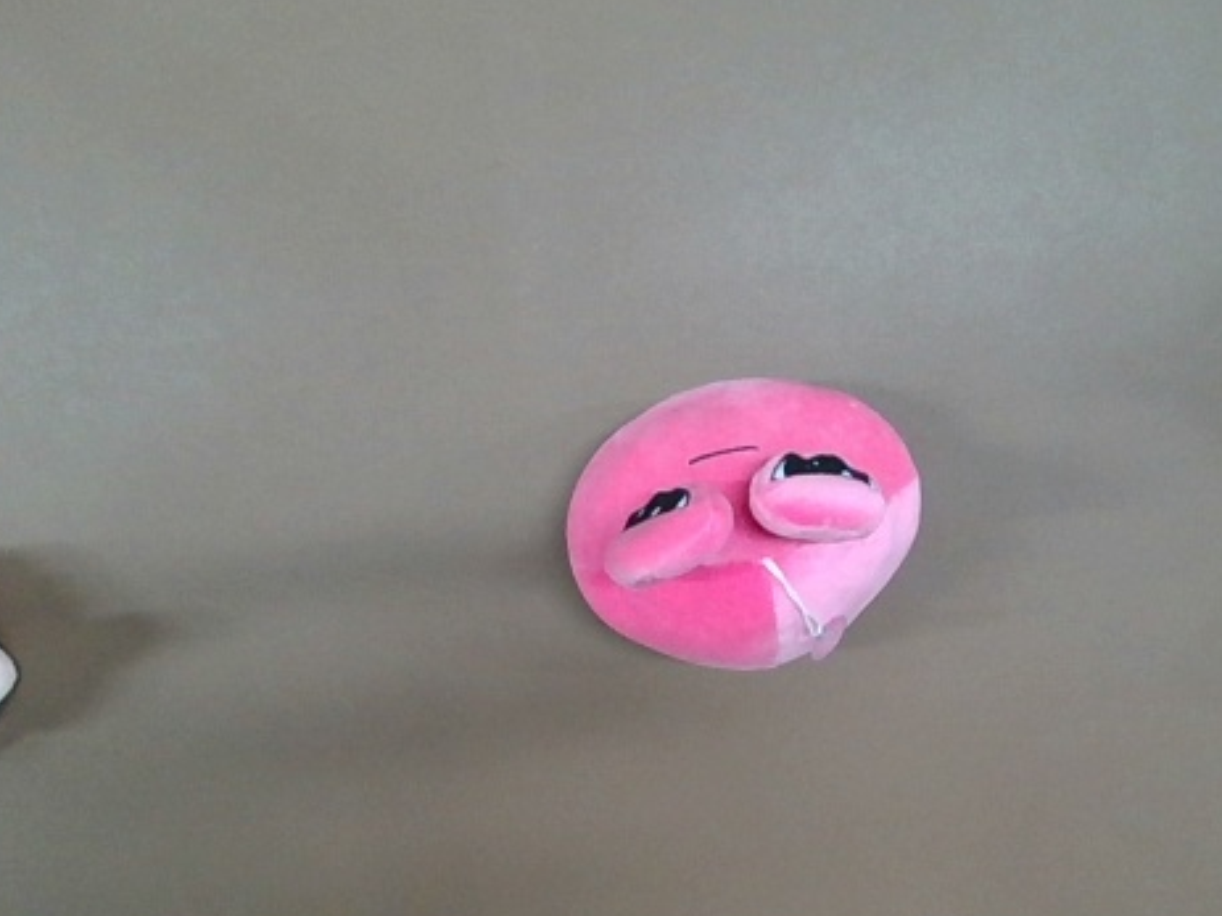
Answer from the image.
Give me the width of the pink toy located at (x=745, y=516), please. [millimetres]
190 mm.
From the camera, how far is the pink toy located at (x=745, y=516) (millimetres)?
470 mm.
